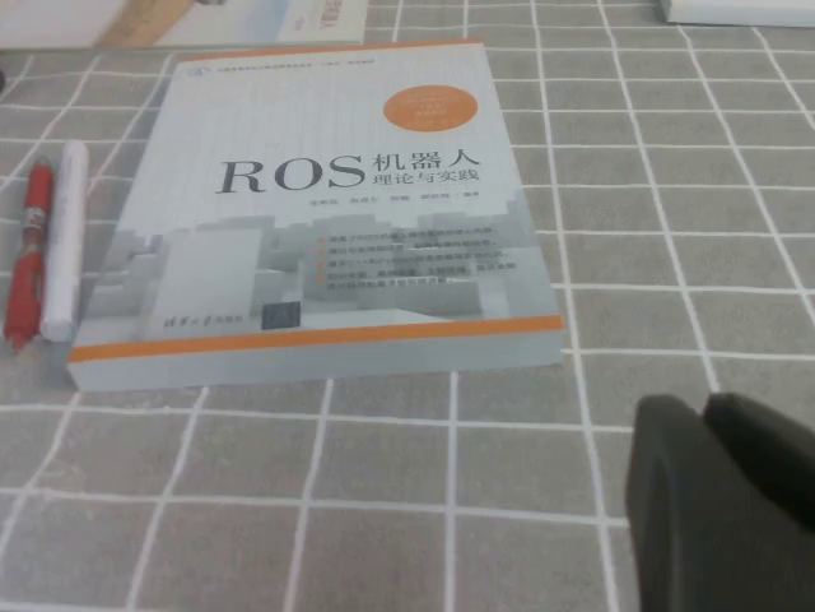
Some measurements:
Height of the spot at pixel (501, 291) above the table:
0.7 inches
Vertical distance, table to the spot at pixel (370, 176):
0.7 inches
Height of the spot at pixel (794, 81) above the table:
0.0 inches
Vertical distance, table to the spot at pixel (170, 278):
0.7 inches
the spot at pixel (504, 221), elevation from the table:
0.7 inches
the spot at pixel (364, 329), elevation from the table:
0.7 inches
